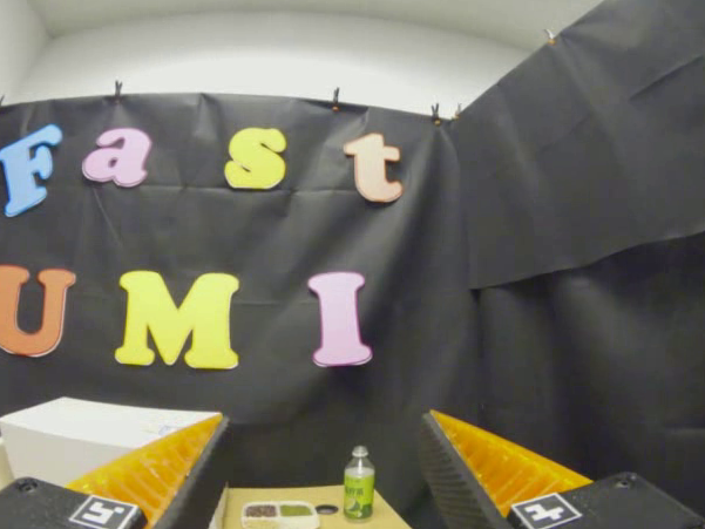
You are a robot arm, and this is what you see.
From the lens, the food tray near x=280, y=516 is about 62.2 cm away.
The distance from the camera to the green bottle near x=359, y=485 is 63.4 cm.
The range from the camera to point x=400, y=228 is 116.0 cm.
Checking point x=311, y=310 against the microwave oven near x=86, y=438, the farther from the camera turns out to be point x=311, y=310.
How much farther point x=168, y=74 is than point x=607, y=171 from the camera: 84.7 cm.
